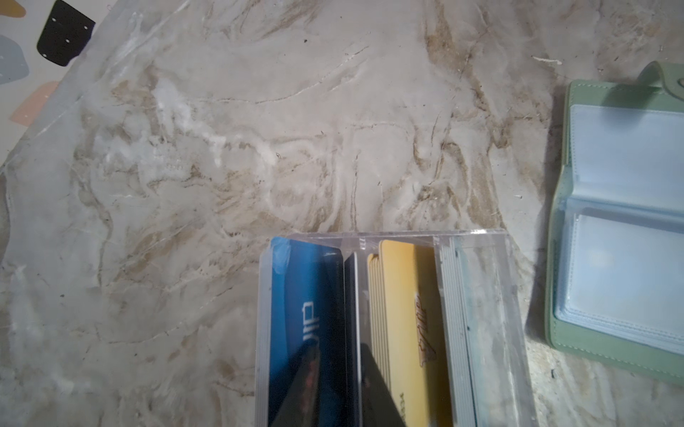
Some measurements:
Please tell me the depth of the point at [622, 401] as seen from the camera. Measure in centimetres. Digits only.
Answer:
12.7
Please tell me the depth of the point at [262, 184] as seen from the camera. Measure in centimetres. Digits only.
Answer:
18.4
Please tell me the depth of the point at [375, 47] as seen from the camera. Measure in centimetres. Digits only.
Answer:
19.2
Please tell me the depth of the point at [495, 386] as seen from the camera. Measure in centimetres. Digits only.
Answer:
13.6
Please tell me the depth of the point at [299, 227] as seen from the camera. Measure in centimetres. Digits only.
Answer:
17.3
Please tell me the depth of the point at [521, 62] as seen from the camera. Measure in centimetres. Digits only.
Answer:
17.1
